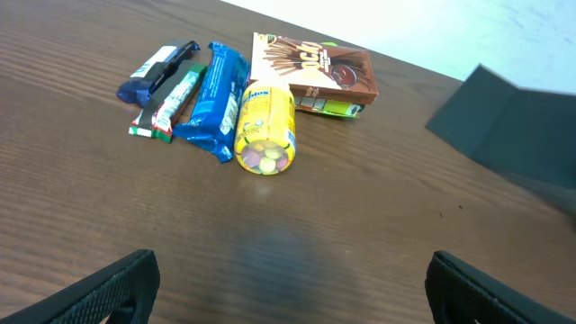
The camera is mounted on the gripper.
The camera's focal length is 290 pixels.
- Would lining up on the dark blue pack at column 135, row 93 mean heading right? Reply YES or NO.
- NO.
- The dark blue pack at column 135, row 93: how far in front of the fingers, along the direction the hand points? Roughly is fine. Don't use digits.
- Two hundred nineteen millimetres.
